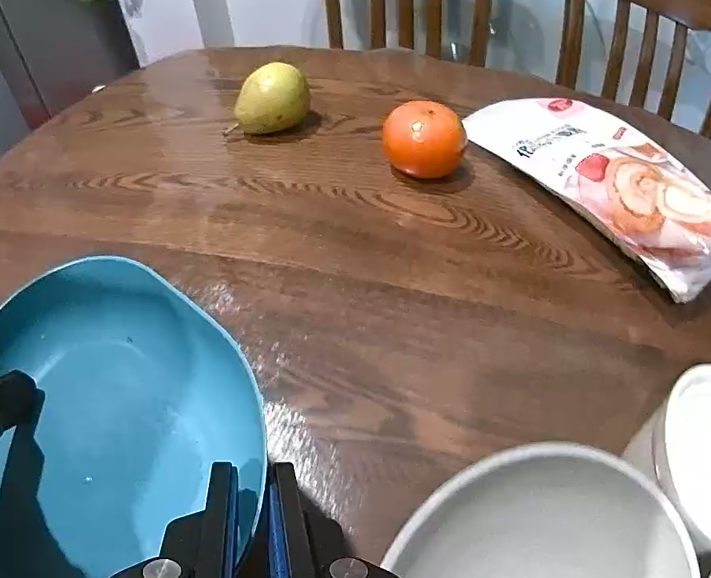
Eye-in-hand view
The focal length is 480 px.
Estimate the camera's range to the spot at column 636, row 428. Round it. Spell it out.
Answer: Twenty-four centimetres.
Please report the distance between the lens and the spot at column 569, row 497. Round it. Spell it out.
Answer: Eighteen centimetres.
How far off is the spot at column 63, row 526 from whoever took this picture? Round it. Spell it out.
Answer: Twelve centimetres.
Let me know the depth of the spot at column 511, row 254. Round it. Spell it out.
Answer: Thirty-one centimetres.
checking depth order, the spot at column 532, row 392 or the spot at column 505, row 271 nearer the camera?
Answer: The spot at column 532, row 392.
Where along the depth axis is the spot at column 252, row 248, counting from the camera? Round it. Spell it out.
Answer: Thirty-one centimetres.
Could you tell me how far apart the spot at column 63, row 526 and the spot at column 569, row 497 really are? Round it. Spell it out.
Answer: Nineteen centimetres.
